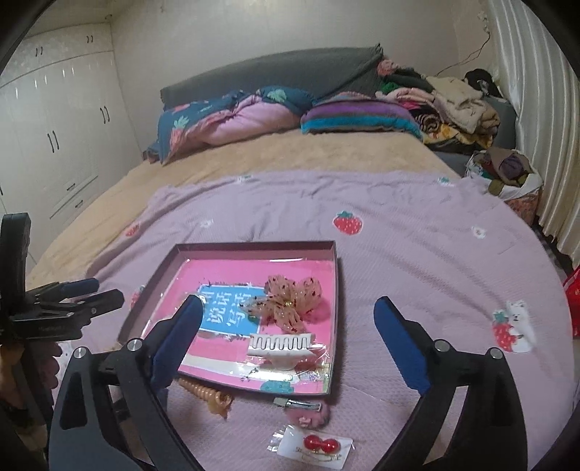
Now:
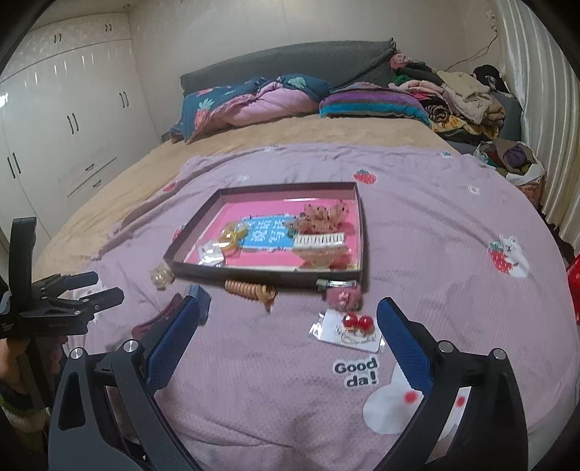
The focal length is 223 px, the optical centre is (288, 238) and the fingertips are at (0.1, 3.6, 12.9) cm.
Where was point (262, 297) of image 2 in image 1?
[217, 406]
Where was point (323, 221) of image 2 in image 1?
[289, 308]
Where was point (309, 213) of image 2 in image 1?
[273, 290]
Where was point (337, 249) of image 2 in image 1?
[302, 356]
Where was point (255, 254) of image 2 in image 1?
[211, 341]
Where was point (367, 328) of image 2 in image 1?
[330, 450]
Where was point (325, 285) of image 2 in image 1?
[284, 403]
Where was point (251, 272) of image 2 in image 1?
[204, 379]
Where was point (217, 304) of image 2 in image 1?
[171, 399]
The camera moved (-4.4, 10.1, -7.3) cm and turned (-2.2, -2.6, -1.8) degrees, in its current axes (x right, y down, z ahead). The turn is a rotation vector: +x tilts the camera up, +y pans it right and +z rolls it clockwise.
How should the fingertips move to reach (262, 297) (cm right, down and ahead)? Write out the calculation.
Same point in image 1: (217, 406)
Lens distortion: too large to triangulate
Depth by eye ~ 26.8 cm
Right of the camera ~ -3.1 cm
Down from the camera ~ 7.4 cm
Offset = (right, down, depth) - fingertips = (-3.1, 7.4, 26.8) - (0.1, 3.6, 12.9) = (-3.2, 3.8, 13.9) cm
Would closing now pinch that exact spot? no
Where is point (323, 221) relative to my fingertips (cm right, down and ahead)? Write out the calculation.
Same point in image 1: (289, 308)
Lens distortion: small
Without the rotation = (289, 308) rotated by (2.2, 2.6, 1.8) degrees = (297, 299)
Disparity in y = 299 - 221 = 78 px
Pixels from centre = 299 - 238 = 61 px
Depth = (focal length * move down - pixels from centre * move ahead) / disparity = (223 * 10.1 - 61 * (-7.3)) / 78 = (2252.3 - (-445.3)) / 78 = 2697.6 / 78 = 34.6 cm
Right of the camera ~ 5.6 cm
Down from the camera ~ -2.5 cm
Offset = (right, down, depth) - fingertips = (5.6, -2.5, 34.6) - (0.1, 3.6, 12.9) = (5.5, -6.1, 21.7) cm
Would closing now pinch that exact spot? no
